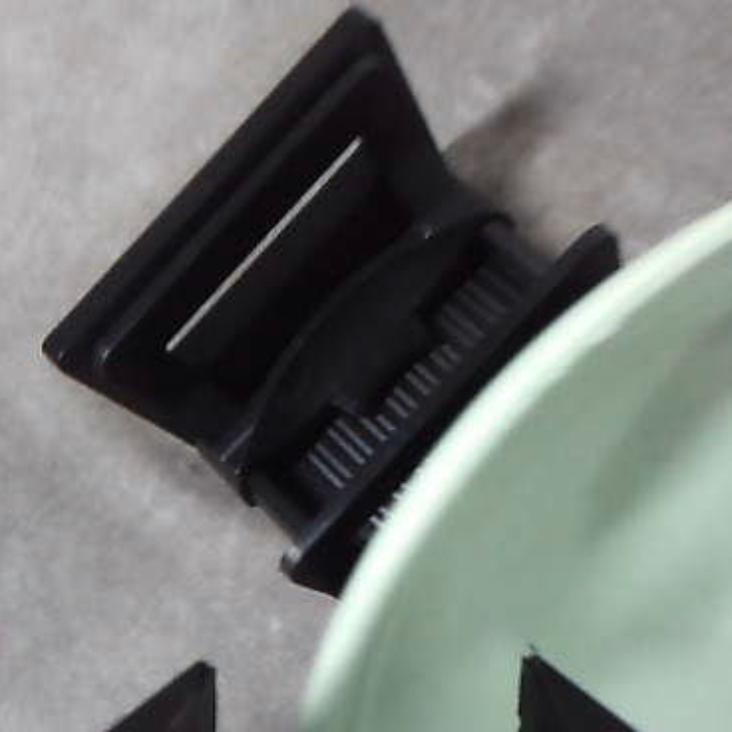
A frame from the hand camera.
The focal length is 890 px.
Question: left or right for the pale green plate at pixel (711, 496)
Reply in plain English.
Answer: Relative to my fingers, the pale green plate at pixel (711, 496) is on my right.

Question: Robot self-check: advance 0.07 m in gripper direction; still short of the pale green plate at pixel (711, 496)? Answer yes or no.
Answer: no

